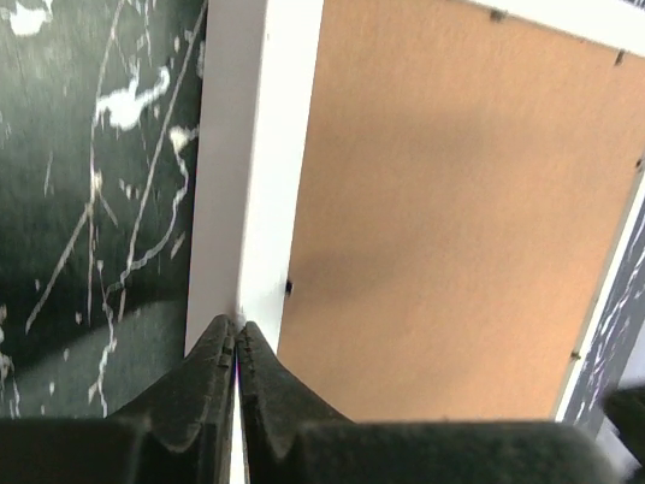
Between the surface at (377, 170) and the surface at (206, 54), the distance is 71 mm.
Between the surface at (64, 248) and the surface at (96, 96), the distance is 39 mm.
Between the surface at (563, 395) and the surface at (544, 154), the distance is 246 mm.
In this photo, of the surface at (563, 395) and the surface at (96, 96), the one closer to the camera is the surface at (96, 96).
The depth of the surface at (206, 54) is 139 mm.
